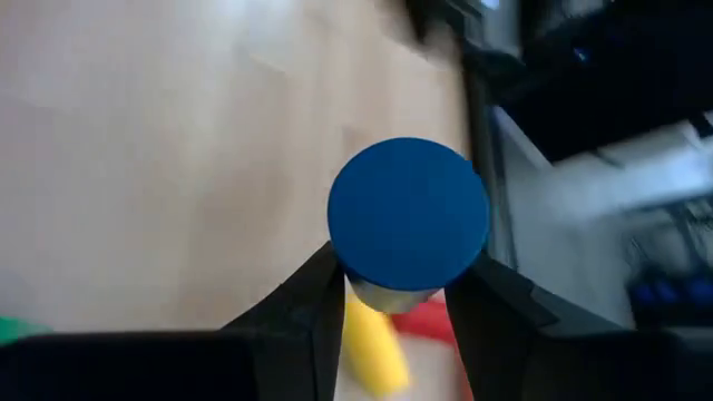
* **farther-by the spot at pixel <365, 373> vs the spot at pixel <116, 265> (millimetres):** 38
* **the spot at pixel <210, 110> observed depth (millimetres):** 237
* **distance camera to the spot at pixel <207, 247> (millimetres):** 212
